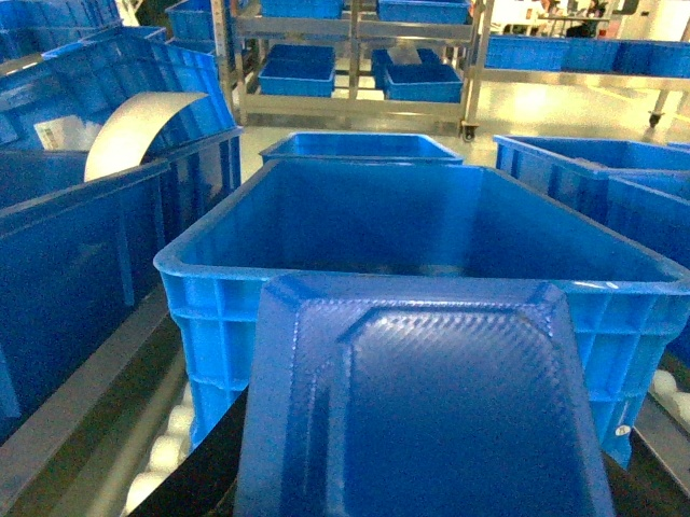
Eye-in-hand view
<question>Pick the nearer of point [78, 89] and point [64, 471].</question>
<answer>point [64, 471]</answer>
<question>How far back from the lens is point [57, 420], in centimeters?</question>
<answer>roughly 32.7 centimetres</answer>
<question>How much further from the lens than point [624, 355] is point [617, 450], in centimeters?</question>
<answer>roughly 4.5 centimetres</answer>
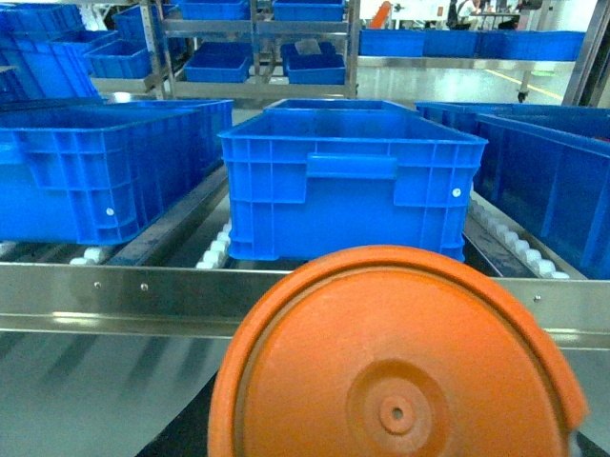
<question>Pick the nearer of point [274, 342] and point [169, 247].</question>
<answer>point [274, 342]</answer>
<question>How far back from the lens is point [430, 233], in centimeters?</question>
<answer>roughly 48.2 centimetres</answer>
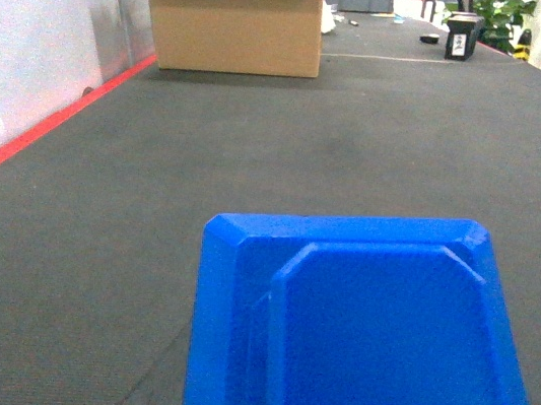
<question>Pick the nearer of point [226, 216] and point [352, 177].</question>
<answer>point [226, 216]</answer>
<question>How far back from the lens is point [416, 162], in centimeters?</question>
<answer>roughly 68.7 centimetres</answer>
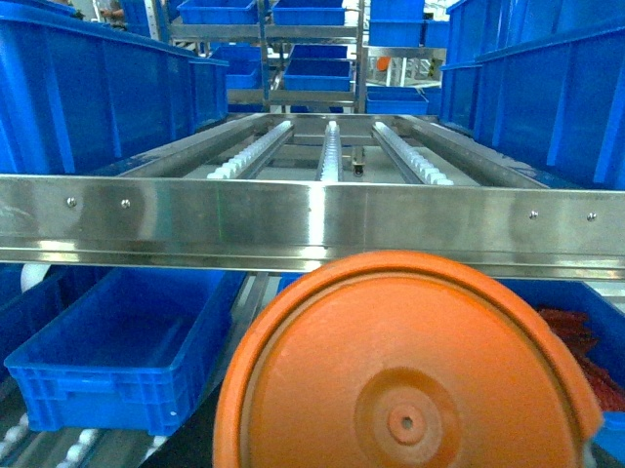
<question>Pick the nearer of point [379, 317] and point [79, 410].</question>
<answer>point [379, 317]</answer>
<question>How far back from the lens is point [70, 294], in centimeters?</question>
<answer>roughly 110.5 centimetres</answer>
